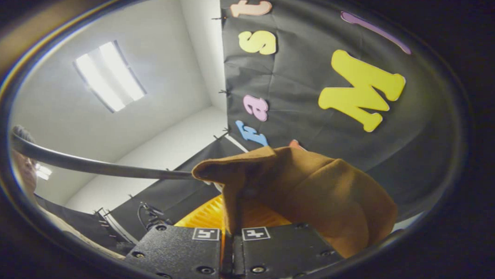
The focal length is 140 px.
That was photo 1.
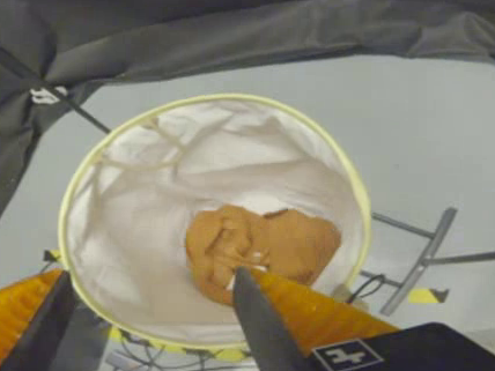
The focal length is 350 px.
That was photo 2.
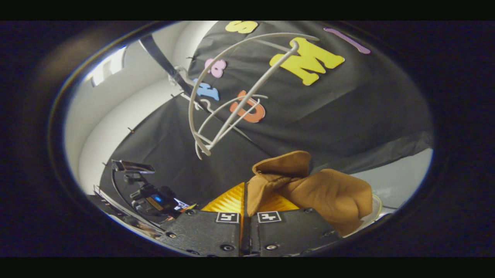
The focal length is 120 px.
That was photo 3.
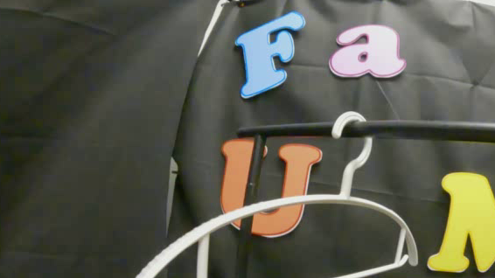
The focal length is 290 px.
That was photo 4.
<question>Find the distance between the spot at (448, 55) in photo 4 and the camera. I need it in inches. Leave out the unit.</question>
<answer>23.7</answer>
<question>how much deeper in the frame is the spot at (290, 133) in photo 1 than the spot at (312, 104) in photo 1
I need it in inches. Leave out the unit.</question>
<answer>7.7</answer>
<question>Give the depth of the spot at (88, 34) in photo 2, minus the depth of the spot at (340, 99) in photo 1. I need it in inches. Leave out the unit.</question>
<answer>14.0</answer>
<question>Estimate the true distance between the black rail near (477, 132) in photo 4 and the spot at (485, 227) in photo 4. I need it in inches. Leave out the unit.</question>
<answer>19.9</answer>
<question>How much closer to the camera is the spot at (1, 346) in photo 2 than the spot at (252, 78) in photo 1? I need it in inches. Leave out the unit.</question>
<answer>22.5</answer>
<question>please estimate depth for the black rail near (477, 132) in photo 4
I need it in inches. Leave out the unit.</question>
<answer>5.6</answer>
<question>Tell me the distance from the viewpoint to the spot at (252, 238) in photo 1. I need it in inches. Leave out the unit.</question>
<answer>2.2</answer>
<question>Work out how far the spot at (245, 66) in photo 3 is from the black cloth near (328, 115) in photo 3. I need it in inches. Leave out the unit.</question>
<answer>23.6</answer>
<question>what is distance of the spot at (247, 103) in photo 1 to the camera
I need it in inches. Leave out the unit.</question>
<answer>31.7</answer>
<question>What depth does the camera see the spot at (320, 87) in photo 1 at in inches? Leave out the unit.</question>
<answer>16.8</answer>
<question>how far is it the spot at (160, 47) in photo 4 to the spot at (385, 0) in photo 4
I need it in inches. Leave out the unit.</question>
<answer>28.9</answer>
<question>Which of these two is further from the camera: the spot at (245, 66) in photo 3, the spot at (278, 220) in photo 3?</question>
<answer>spot at (245, 66) in photo 3</answer>
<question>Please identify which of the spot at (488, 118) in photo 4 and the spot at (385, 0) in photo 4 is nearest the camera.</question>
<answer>spot at (488, 118) in photo 4</answer>
